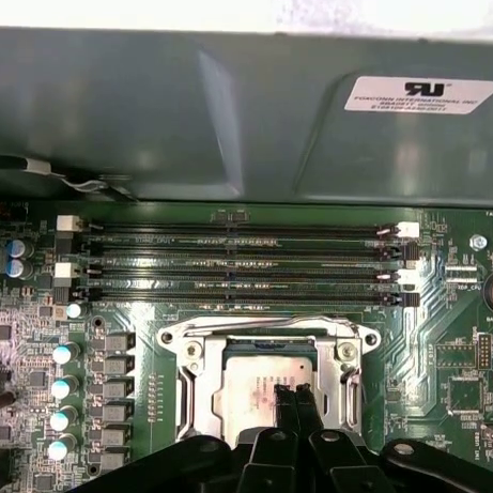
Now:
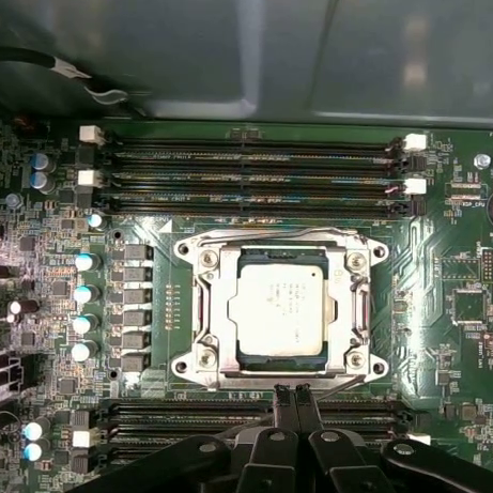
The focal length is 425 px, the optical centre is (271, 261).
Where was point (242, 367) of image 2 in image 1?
hidden
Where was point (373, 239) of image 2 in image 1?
[365, 325]
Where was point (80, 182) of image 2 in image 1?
[58, 274]
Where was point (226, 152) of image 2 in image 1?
[210, 236]
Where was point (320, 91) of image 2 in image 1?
[307, 183]
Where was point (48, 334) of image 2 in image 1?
[25, 427]
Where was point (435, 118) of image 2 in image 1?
[430, 199]
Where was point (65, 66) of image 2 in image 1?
[39, 167]
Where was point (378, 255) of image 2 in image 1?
[369, 342]
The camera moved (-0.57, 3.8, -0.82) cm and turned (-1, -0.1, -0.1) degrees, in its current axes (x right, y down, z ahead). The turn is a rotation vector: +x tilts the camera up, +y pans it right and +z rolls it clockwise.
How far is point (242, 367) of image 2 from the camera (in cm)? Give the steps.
Same point in image 1: hidden, so can't triangulate
Estimated depth ≈ 20.1 cm
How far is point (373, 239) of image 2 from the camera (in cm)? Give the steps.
Same point in image 1: (365, 325)
Lens distortion: small
Corrected for the turn = (365, 325) rotated by (1, 0.1, 0.1) degrees = (365, 318)
Parallax in y = 318 - 239 = 79 px
Pixels from centre = 318 - 261 = 57 px
Depth = (focal length · move down - pixels from centre · move ahead) / parallax = (425 · 3.8 - 57 · (-0.82)) / 79 = (1615 - (-46.74)) / 79 = 1661.74 / 79 = 21.0 cm
